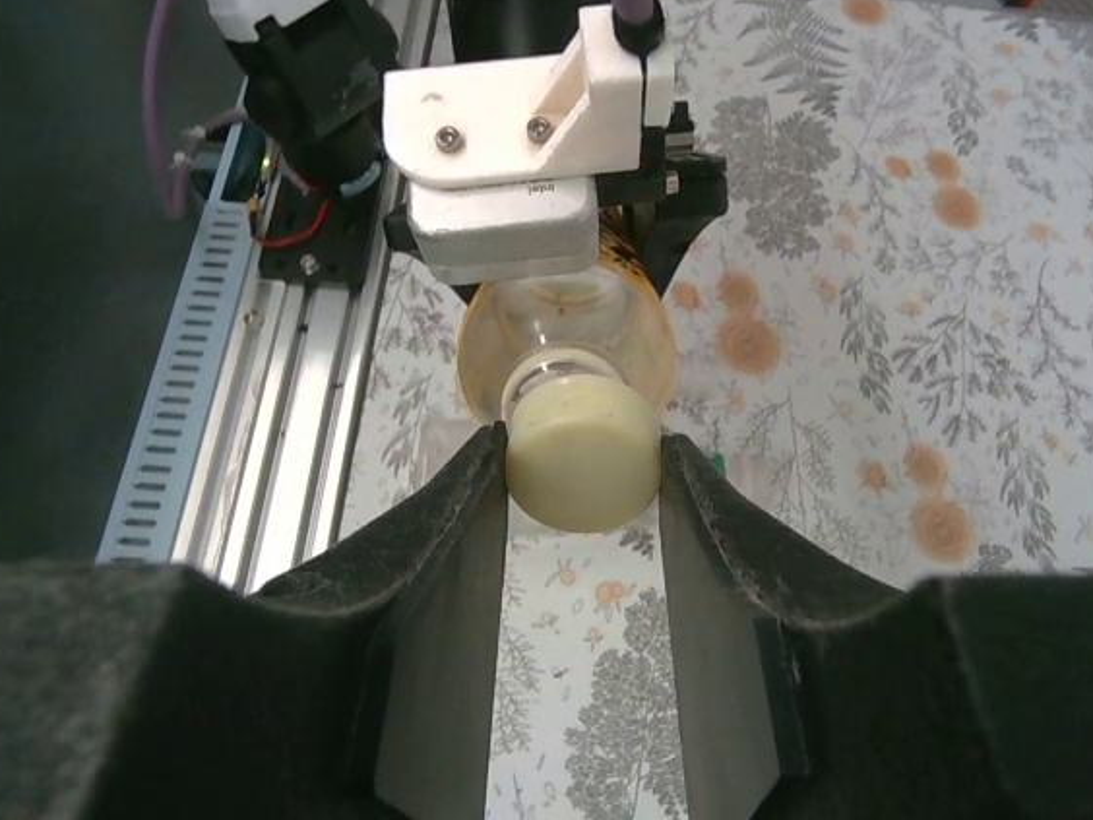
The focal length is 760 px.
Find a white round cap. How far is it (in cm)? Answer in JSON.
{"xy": [584, 433], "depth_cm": 13.7}
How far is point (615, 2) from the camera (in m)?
0.14
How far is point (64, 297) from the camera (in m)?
0.50
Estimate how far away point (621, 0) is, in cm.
13.4
